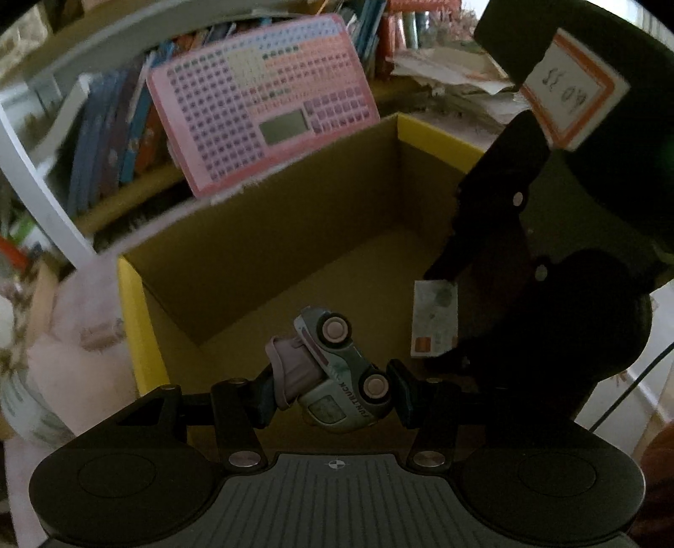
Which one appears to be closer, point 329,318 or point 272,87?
point 329,318

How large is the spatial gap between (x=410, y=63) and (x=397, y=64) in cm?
3.2

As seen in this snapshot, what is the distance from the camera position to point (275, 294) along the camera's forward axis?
0.273 meters

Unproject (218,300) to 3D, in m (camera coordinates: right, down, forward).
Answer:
(-0.096, 0.008, 0.240)

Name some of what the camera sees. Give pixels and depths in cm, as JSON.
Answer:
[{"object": "grey-blue toy car", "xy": [337, 375], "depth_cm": 12.3}, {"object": "shelf", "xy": [140, 191], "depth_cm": 39.5}, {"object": "pink keypad board", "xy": [261, 97], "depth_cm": 38.0}, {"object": "staple box", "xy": [434, 321], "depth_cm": 19.5}, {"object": "open cardboard box", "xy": [270, 219], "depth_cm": 22.1}]

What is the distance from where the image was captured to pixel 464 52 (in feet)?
1.265

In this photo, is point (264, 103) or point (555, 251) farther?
point (264, 103)

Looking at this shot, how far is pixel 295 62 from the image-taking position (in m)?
0.376

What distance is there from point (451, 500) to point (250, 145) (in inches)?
17.93

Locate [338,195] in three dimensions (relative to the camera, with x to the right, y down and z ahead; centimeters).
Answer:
(0.0, -7.6, 24.4)

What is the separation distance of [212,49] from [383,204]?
345 millimetres

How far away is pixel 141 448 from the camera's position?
5.6 cm

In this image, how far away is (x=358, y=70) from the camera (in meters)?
0.416

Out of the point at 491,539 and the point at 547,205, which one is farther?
the point at 547,205

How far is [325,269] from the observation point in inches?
11.32

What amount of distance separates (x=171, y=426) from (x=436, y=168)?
23.9cm

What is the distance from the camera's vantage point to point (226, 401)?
85 mm

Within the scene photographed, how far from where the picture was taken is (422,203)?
0.875ft
